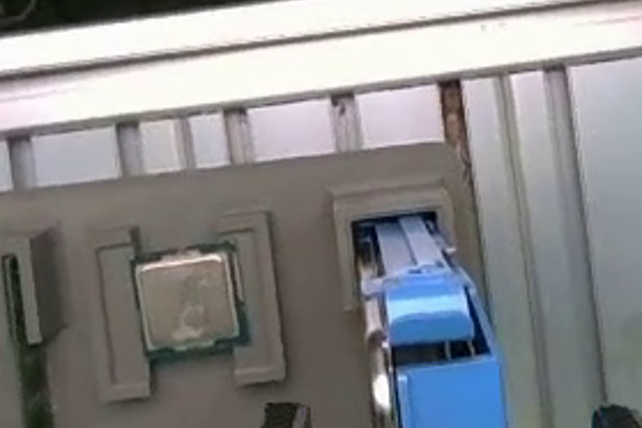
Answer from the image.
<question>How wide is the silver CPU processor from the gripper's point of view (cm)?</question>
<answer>3.4 centimetres</answer>
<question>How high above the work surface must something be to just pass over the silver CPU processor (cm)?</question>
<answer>2.1 centimetres</answer>
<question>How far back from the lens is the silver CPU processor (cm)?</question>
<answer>31.4 centimetres</answer>
